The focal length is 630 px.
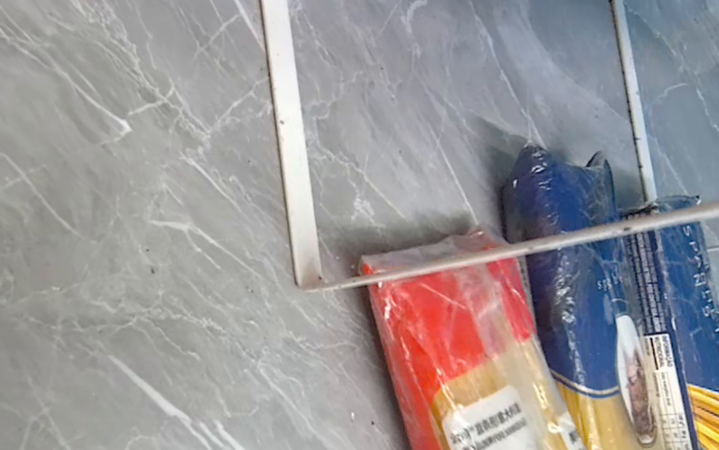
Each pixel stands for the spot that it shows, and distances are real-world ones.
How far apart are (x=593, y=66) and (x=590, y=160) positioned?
0.061m

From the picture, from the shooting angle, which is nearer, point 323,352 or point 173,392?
point 173,392

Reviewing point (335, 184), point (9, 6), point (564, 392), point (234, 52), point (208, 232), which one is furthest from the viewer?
point (564, 392)

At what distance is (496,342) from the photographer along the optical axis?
0.249 meters

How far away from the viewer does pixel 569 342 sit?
0.295 m

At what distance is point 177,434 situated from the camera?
181mm

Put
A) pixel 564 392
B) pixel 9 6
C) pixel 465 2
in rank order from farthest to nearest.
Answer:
pixel 465 2, pixel 564 392, pixel 9 6

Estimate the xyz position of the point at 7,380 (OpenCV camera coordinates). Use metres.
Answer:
(-0.093, 0.038, 0.148)

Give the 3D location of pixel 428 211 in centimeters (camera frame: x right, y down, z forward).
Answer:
(2.7, -0.5, 28.6)

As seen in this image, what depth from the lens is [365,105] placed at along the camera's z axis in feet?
0.883

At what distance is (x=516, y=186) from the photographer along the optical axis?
307 mm

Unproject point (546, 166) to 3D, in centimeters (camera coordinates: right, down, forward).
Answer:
(7.8, -2.3, 30.5)

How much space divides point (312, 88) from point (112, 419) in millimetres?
140

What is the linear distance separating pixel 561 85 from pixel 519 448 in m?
0.213

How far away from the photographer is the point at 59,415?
156 millimetres

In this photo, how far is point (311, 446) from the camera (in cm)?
21.7

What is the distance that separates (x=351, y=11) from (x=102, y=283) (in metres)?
0.157

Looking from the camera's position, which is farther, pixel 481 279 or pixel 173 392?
pixel 481 279

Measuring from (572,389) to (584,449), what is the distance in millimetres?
26

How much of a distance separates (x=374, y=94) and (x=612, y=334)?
0.484 feet

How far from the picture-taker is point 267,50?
0.236 metres

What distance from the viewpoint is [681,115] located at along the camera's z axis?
501 mm
